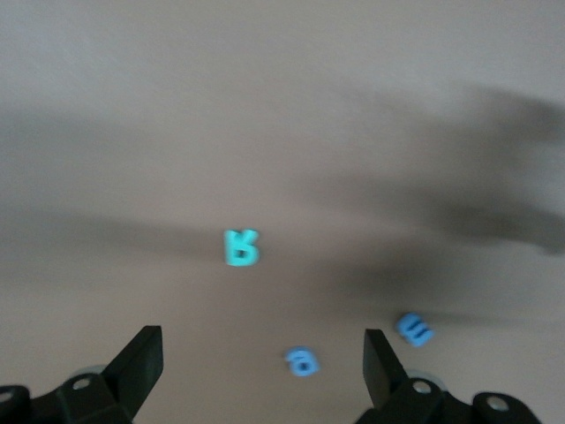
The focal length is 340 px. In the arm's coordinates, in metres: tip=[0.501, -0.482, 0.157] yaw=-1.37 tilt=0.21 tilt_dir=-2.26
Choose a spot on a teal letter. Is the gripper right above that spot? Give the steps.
Teal letter: pixel (242, 253)
Going straight down, the gripper lands at: (251, 242)
Gap right in the image: about -0.009 m
Gap up in the image: about -0.013 m
Image right, in the arm's axes = (cos(yaw), sin(yaw)) = (cos(-1.37), sin(-1.37)) = (0.199, -0.980)
Image up, in the arm's axes = (-sin(yaw), cos(yaw)) = (0.980, 0.199)
Move = gap right * image right + gap up * image up = -0.009 * (0.199, -0.980) + (-0.013) * (0.980, 0.199) = (-0.015, 0.006) m
Goal = tip + move = (0.501, -0.482) + (-0.015, 0.006) = (0.486, -0.476) m
Distance to move = sqrt((-0.015)^2 + 0.006^2) = 0.016 m
Lined up (within 0.02 m)? 0.016 < 0.02, so yes
